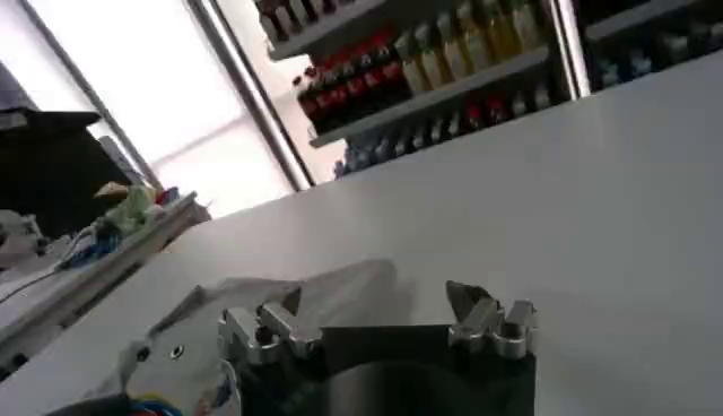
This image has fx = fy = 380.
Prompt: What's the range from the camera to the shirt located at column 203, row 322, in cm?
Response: 39.7

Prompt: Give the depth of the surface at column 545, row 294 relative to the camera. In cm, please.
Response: 23.7

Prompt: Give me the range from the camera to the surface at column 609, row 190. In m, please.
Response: 0.295

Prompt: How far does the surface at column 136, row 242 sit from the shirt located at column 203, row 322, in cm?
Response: 93.3

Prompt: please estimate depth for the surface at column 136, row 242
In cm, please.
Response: 115.6

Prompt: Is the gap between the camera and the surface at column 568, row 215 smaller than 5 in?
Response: No.

